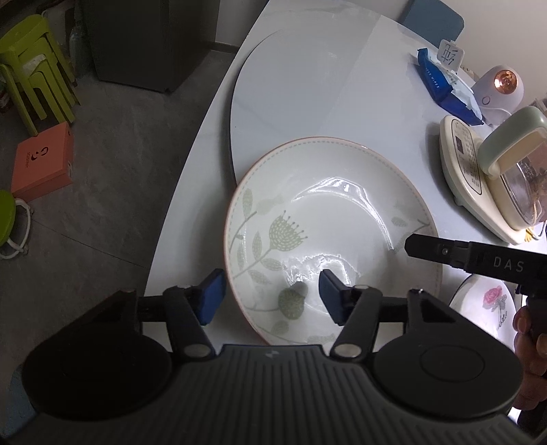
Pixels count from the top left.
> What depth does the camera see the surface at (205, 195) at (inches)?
9.1
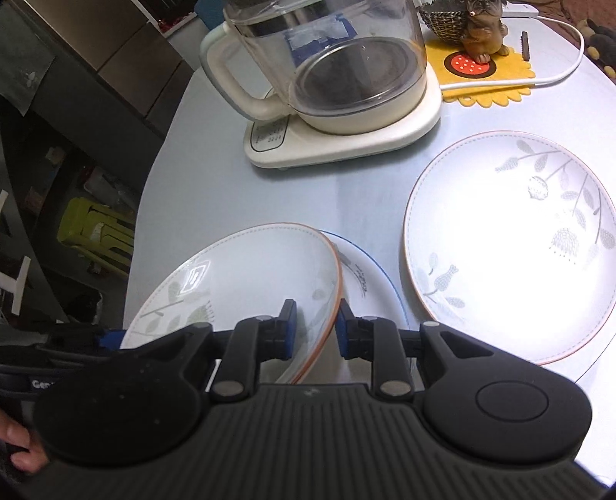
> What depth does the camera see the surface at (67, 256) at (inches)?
62.9
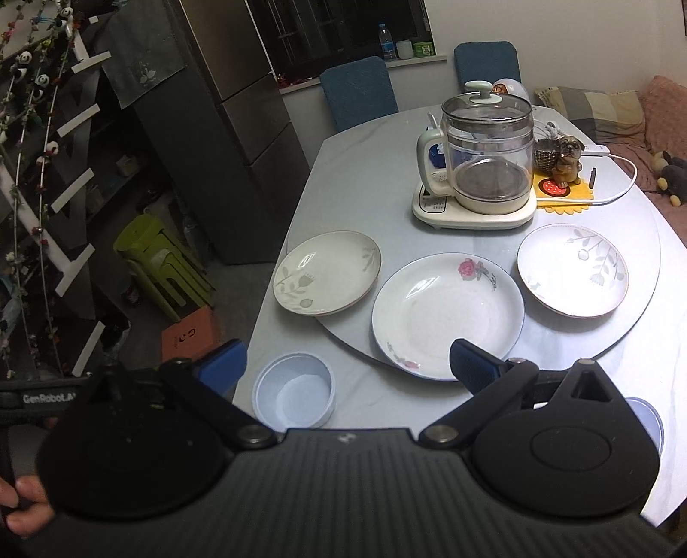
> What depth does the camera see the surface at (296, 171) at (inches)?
74.2
